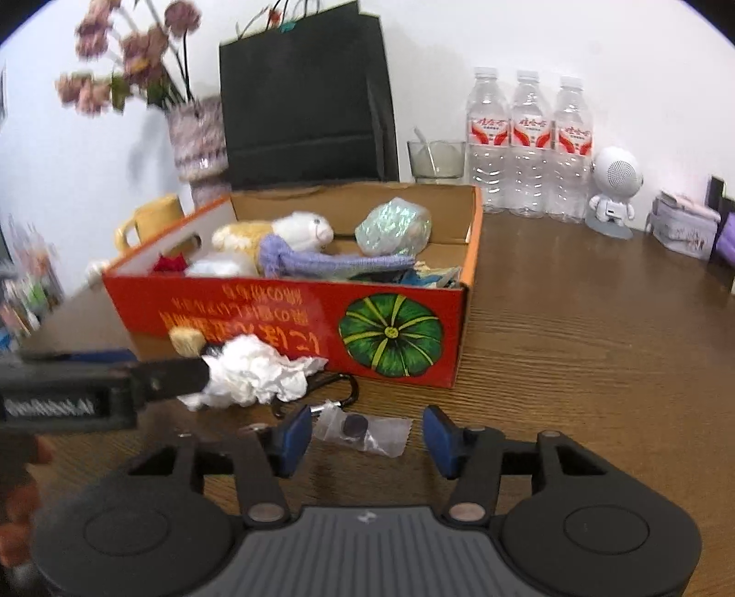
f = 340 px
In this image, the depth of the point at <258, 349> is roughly 7.9 in.
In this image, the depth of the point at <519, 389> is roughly 7.8 in.
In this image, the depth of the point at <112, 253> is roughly 35.3 in.
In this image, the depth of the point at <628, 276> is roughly 11.8 in.
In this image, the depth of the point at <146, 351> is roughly 10.5 in.
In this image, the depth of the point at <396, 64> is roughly 16.3 in.
